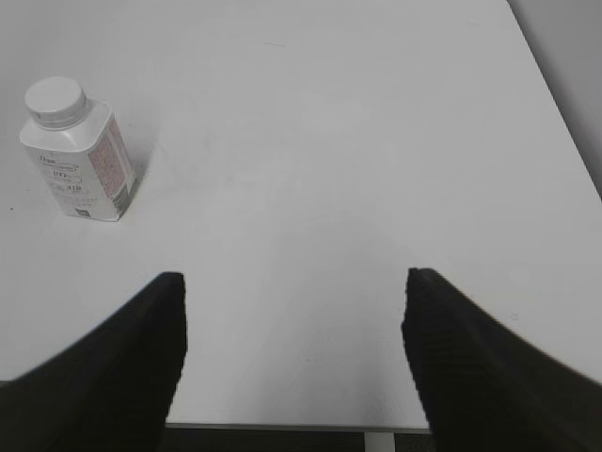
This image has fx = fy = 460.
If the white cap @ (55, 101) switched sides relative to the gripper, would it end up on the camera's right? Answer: yes
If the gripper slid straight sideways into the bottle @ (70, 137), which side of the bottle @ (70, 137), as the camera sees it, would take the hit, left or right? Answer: right
